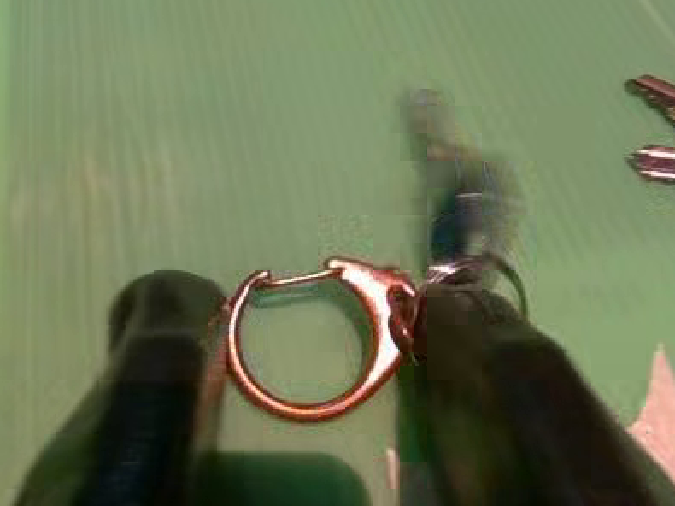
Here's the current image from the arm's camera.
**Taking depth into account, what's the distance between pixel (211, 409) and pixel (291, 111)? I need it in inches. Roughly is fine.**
3 in.

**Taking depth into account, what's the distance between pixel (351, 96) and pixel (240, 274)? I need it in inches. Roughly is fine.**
2 in.

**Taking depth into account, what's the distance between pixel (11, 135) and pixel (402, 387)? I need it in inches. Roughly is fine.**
4 in.

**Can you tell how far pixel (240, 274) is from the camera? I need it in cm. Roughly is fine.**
12 cm.

